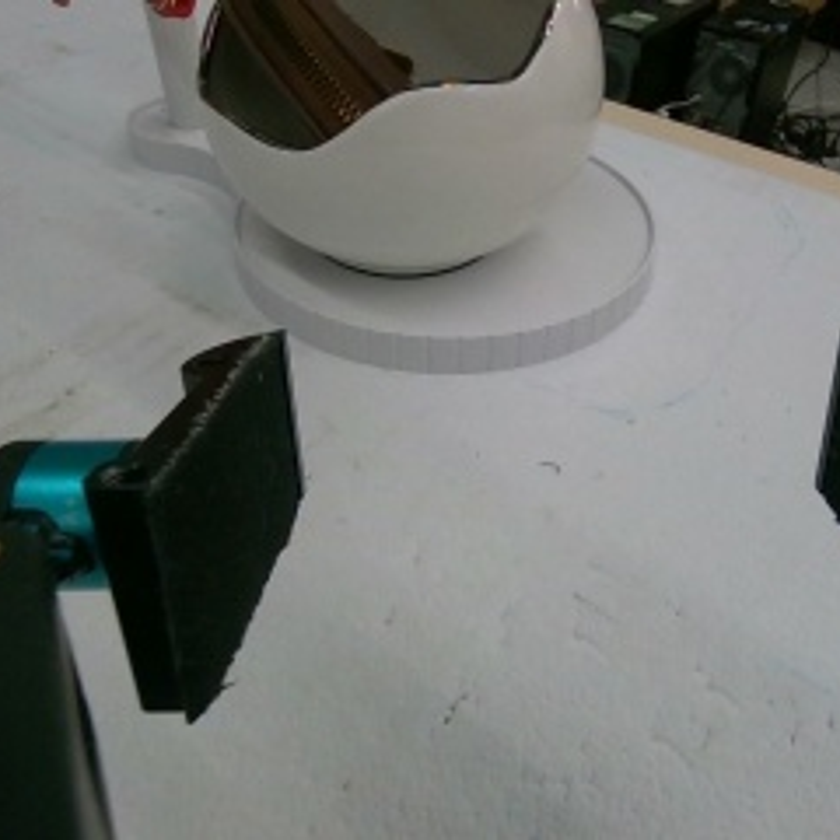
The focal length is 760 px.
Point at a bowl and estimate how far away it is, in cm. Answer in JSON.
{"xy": [404, 159], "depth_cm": 21.0}
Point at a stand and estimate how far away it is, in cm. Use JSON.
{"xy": [460, 295], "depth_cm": 26.6}
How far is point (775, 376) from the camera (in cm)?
26.3
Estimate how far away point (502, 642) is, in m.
0.185
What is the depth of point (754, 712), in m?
0.175
